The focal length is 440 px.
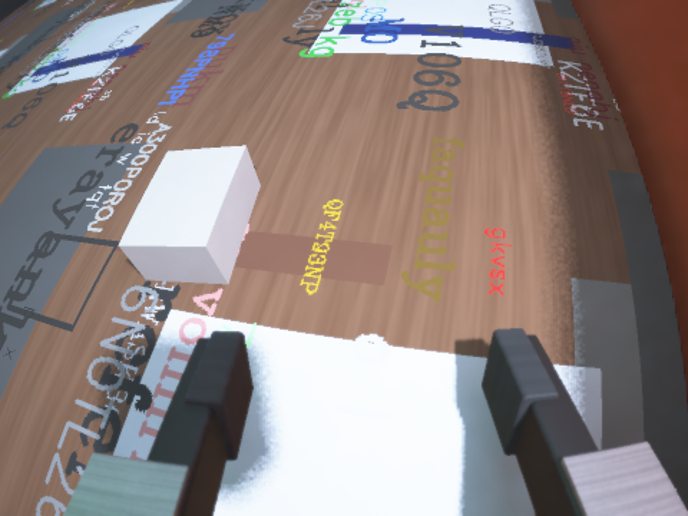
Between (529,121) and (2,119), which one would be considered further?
(2,119)

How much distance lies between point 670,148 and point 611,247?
0.222ft

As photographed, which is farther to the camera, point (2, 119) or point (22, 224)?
point (2, 119)

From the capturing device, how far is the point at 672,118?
15.7 centimetres

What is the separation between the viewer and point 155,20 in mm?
363

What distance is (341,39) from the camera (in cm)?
27.0

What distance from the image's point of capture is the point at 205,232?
148 mm

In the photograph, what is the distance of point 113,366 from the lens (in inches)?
5.81

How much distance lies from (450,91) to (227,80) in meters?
0.14

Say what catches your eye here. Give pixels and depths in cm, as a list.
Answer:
- block (194, 215): 15.4 cm

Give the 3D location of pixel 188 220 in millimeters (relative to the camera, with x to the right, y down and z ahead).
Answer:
(-56, -14, 153)

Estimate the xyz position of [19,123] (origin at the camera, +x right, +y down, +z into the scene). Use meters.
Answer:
(-0.272, -0.111, 0.290)

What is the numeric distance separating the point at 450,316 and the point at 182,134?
0.17 metres

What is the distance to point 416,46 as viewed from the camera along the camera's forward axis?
9.95 inches

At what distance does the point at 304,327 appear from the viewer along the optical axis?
0.485 ft

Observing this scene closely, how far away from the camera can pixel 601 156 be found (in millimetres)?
178

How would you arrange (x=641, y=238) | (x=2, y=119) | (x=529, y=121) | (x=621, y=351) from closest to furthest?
(x=621, y=351), (x=641, y=238), (x=529, y=121), (x=2, y=119)

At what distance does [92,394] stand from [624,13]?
340 millimetres
